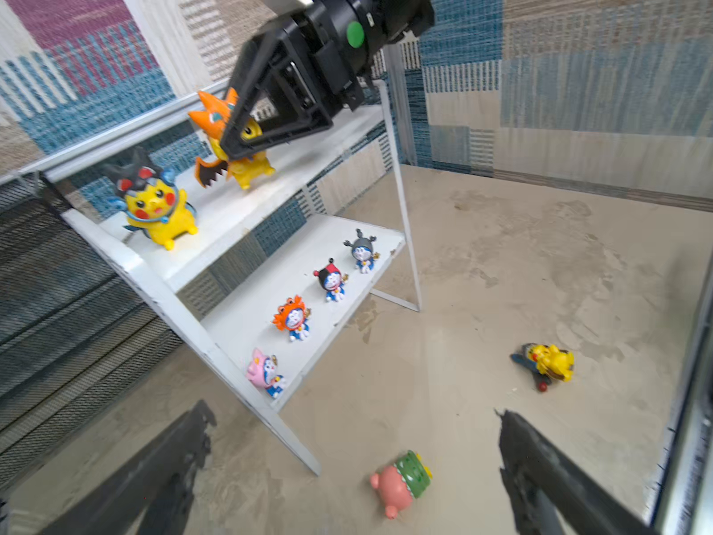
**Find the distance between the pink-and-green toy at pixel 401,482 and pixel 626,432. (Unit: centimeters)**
I'd say 26.6 cm.

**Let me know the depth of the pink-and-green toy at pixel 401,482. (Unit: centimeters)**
It's roughly 34.6 cm from the lens.

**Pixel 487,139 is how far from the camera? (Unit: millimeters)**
Roughly 790 mm.

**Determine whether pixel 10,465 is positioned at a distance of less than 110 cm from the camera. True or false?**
true

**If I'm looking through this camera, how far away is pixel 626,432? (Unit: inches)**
14.0 in or so.

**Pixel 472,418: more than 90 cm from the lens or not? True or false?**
false

